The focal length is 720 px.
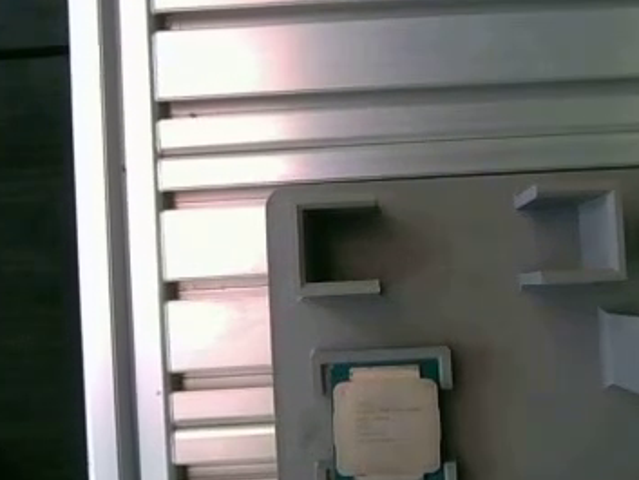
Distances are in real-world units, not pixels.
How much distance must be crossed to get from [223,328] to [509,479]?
0.458 ft

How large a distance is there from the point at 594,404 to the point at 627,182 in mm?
98

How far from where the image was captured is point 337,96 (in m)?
0.321

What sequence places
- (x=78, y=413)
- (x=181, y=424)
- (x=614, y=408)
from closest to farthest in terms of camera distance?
(x=614, y=408), (x=181, y=424), (x=78, y=413)

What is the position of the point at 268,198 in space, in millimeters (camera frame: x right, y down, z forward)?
(-21, -18, 316)

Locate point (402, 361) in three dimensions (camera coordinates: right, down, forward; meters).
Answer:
(0.035, 0.050, 0.294)

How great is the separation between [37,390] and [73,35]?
980 millimetres

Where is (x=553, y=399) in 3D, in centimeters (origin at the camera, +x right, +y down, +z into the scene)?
(10.0, 6.8, 30.0)

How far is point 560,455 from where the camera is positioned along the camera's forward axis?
29.9 cm

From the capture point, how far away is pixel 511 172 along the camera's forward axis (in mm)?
314

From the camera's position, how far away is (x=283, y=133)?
0.322m

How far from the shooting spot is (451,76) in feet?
1.041

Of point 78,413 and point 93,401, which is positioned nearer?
point 93,401

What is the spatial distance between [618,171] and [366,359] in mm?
137

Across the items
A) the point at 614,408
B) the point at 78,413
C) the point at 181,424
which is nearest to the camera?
the point at 614,408

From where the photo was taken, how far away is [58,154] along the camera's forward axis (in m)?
1.217

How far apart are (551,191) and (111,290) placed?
0.629ft

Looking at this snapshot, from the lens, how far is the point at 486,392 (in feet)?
0.992

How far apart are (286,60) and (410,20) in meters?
0.058

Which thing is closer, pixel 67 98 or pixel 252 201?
pixel 252 201

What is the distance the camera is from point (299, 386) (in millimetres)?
308

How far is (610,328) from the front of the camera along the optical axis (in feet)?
0.960

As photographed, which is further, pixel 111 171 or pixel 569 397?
pixel 111 171
